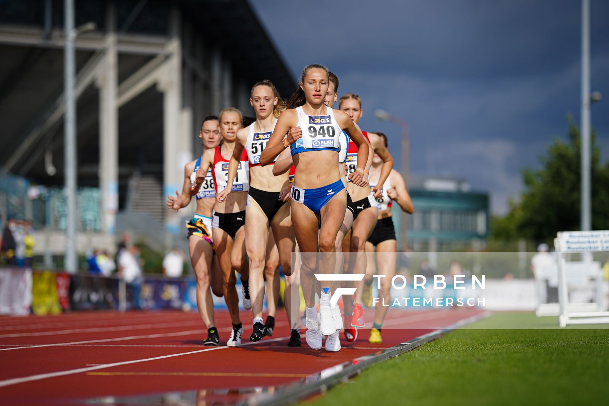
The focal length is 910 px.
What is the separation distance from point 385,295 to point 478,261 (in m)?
25.6

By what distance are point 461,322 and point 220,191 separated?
8.20 m

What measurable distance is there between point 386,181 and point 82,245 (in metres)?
33.2

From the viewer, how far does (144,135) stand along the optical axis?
6020 cm

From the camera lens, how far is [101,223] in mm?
44313

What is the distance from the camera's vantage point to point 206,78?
5448 centimetres

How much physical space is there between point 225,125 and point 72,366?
142 inches

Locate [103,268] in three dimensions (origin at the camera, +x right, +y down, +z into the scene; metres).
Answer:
(-6.61, 2.17, 29.83)

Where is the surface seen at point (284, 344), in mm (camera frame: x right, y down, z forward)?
(-235, 1640, 10504)

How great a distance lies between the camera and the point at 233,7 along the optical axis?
157ft

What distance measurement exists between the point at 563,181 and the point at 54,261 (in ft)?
105

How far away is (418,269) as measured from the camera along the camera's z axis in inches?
1557

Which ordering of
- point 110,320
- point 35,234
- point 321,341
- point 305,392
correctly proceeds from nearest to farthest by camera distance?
point 305,392
point 321,341
point 110,320
point 35,234

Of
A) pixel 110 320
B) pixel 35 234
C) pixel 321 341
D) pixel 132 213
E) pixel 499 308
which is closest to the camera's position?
pixel 321 341

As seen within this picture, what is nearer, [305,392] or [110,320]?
[305,392]

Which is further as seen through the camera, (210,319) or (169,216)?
(169,216)

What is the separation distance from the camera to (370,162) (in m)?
9.40

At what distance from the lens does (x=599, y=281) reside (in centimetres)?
1985

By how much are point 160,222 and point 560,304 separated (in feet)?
140

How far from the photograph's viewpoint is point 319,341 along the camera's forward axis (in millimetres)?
8826

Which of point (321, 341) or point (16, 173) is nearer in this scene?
point (321, 341)

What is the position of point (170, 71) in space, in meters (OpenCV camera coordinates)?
(-6.93, -6.85, 46.85)

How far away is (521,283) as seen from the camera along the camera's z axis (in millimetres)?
36551
